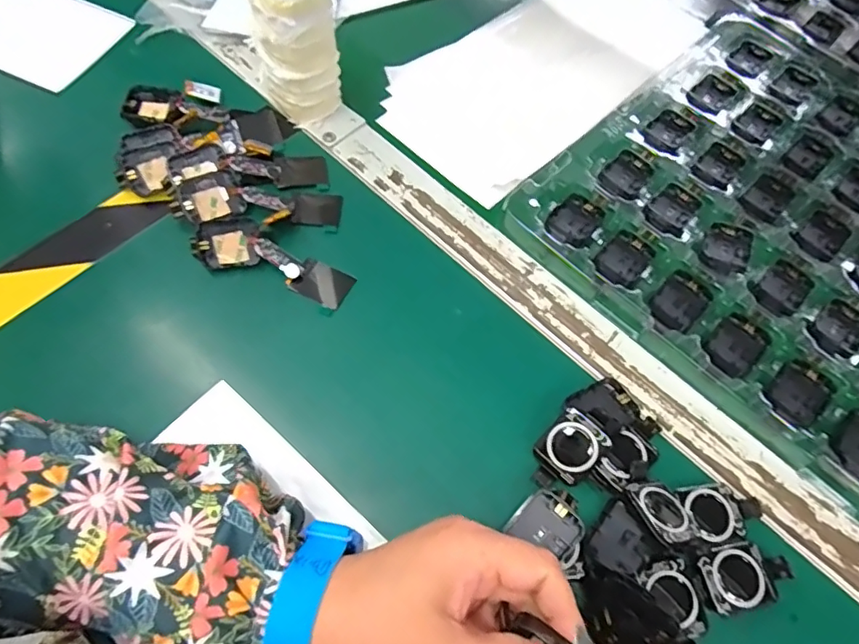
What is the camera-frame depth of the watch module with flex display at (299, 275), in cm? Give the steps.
Edge pixels: (196, 233), (354, 285)
True size parallel to the image plane ≈ 11.2 cm
Size in pixels = √((354 − 196)² + (285 − 233)²) = 166 px
Focal length ≈ 540 px
Distance = focal length × true size ÷ size in pixels = 540 × 11.2 ÷ 166 = 36.4 cm
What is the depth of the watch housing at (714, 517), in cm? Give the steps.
Edge pixels: (684, 508), (761, 508)
True size parallel to the image plane ≈ 4.5 cm
Size in pixels = 761 − 684 = 77 px
Distance = focal length × true size ÷ size in pixels = 540 × 4.5 ÷ 77 = 31.6 cm
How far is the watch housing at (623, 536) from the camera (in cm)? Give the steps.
Edge pixels: (598, 518), (644, 566)
True size parallel to the image plane ≈ 3.7 cm
Size in pixels = √((644 − 598)² + (566 − 518)²) = 66 px
Distance = focal length × true size ÷ size in pixels = 540 × 3.7 ÷ 66 = 30.3 cm
